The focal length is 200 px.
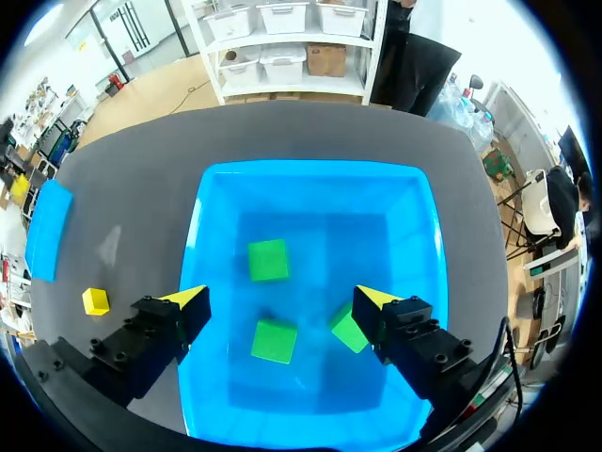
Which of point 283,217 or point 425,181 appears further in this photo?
point 283,217

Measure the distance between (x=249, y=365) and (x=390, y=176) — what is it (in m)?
0.196

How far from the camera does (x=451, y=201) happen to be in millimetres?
187

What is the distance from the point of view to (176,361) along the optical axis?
0.208ft

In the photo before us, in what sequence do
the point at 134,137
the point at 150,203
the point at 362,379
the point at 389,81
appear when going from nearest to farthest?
the point at 362,379, the point at 150,203, the point at 134,137, the point at 389,81

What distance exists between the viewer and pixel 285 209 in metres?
0.183

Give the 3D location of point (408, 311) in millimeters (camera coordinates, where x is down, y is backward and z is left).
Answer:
(40, -69, -52)

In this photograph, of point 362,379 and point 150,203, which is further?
point 150,203

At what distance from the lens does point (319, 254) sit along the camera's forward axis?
175 millimetres

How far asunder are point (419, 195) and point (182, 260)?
0.226m

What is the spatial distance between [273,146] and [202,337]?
0.214m

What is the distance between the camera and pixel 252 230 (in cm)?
18.7

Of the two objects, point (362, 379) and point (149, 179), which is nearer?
point (362, 379)

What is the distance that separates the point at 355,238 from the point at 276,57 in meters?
1.311

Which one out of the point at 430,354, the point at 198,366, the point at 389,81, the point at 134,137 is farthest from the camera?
the point at 389,81

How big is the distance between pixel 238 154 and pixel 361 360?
26.0 cm

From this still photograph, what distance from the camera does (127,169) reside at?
25.0 centimetres

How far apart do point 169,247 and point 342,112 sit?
285mm

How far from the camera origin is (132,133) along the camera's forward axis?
11.46 inches

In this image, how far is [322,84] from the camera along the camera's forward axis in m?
1.133

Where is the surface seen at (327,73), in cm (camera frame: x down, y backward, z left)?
(-106.0, -114.0, -27.8)

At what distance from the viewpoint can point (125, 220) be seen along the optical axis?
8.37 inches

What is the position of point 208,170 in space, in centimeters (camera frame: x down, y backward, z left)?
(-3.7, -13.8, 6.1)
